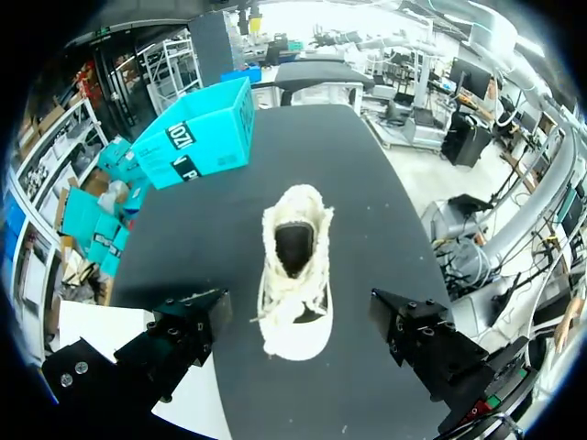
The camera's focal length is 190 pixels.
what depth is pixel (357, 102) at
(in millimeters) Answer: roughly 1159 mm
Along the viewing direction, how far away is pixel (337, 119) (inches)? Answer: roughly 23.1 in
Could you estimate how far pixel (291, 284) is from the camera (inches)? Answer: roughly 7.8 in
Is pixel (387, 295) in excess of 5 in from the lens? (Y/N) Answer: N
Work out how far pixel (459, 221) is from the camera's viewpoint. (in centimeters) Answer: roughly 81.6 cm
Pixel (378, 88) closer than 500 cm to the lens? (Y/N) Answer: Y
